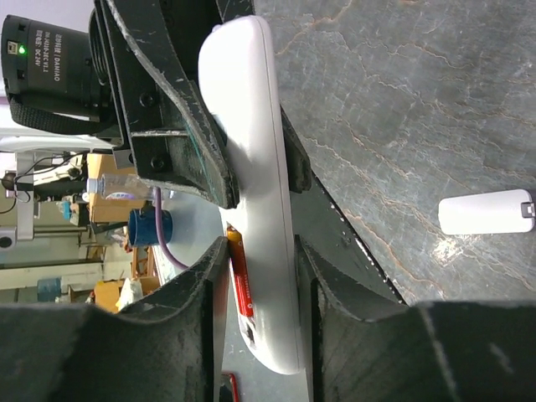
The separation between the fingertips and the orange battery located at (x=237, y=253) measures 2 centimetres.
